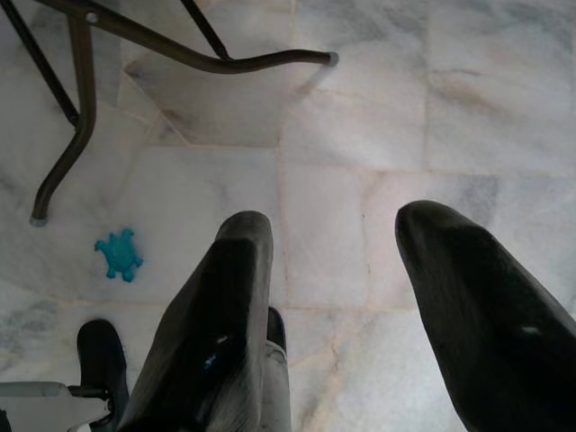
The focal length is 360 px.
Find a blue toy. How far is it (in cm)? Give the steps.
Pixel: (119, 251)
Edge pixels: (111, 234), (132, 280)
Size in pixels = sqrt((132 - 111)^2 + (280 - 234)^2) = 51 px
True size ≈ 9.1 cm
Depth = focal length * true size / size in pixels = 360 * 9.1 / 51 = 64.2 cm
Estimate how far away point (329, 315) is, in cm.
63.7
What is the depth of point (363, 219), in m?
0.664
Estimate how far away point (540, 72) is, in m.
0.727
